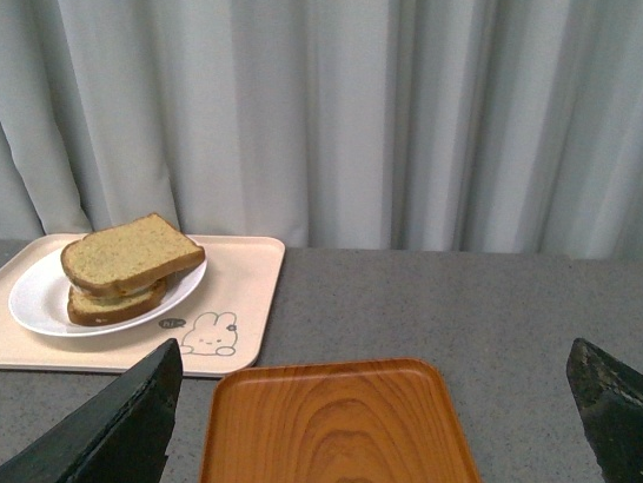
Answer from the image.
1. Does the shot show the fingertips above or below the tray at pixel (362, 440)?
above
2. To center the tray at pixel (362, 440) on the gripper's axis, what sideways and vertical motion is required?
right by 0.9 inches, down by 11.0 inches
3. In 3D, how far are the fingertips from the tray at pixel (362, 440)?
13.4 inches
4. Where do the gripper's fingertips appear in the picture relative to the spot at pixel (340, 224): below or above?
below
